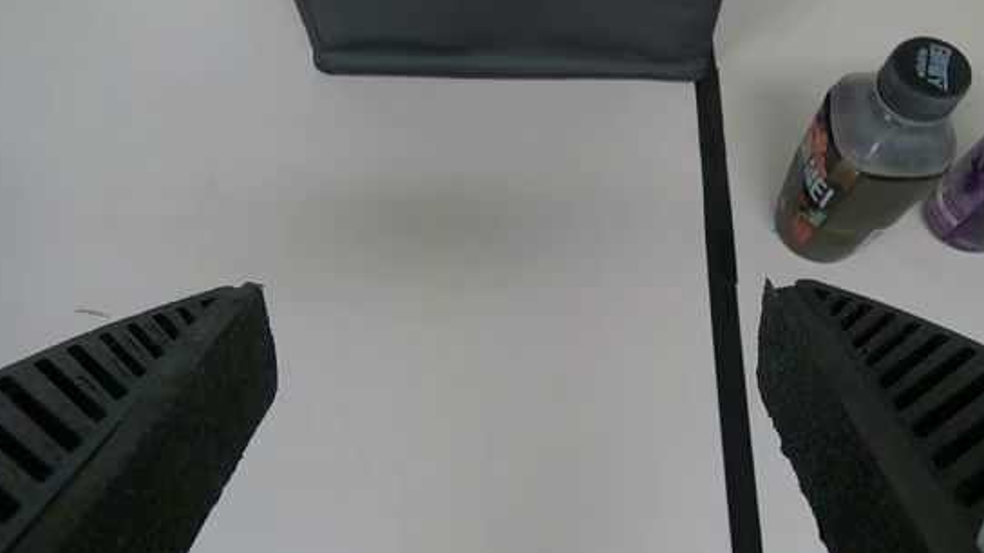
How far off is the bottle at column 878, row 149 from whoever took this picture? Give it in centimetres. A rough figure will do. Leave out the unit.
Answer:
37
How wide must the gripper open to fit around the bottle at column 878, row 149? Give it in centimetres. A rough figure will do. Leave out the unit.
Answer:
7
